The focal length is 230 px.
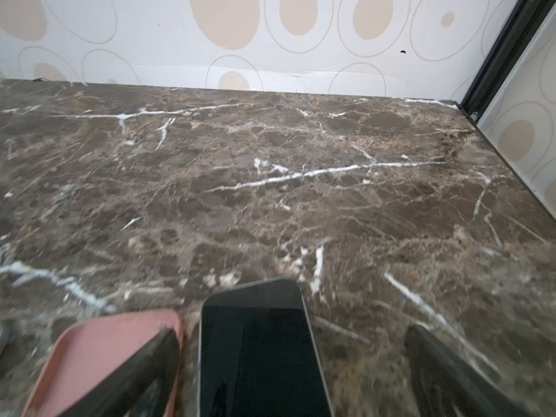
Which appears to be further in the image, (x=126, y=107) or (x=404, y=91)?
(x=404, y=91)

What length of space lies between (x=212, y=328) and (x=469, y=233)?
23.1 centimetres

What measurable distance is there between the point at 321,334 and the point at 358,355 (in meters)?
0.026

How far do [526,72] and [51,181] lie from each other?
0.624 metres

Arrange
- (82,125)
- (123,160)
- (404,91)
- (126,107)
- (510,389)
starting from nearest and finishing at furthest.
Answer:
(510,389), (123,160), (82,125), (126,107), (404,91)

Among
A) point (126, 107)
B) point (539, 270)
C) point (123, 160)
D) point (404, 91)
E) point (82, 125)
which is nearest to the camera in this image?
point (539, 270)

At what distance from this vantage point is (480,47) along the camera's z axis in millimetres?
347

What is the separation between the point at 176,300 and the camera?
17.6 cm

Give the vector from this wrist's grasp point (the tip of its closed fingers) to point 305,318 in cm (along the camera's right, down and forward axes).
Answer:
(1.3, 1.9, 6.3)

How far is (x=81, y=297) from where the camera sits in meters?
0.180

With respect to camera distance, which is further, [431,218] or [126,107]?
[126,107]

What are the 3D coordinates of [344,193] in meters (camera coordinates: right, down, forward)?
(0.070, -0.014, 0.239)

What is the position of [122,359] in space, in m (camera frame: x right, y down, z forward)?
(-0.095, 0.087, 0.151)

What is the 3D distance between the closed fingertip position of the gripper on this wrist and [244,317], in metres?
0.073

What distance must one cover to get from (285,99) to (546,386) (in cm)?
38.4

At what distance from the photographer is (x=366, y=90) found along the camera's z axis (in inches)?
16.19

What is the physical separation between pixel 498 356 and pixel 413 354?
117 millimetres

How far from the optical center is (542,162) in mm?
292

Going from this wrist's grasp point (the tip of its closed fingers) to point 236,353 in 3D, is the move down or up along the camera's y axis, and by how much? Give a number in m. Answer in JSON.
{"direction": "down", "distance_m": 0.034}

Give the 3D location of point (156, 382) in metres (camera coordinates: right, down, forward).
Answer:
(-0.042, 0.057, 0.085)

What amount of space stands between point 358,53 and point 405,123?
0.144 m

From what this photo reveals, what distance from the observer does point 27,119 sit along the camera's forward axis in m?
0.336

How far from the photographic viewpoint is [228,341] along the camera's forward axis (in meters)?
0.151

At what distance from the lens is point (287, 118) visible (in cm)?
33.4

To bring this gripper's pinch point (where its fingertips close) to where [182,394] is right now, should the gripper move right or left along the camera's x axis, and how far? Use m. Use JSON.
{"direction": "left", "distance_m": 0.062}

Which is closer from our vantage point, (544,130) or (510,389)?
(510,389)

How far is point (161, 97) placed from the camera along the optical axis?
376 mm
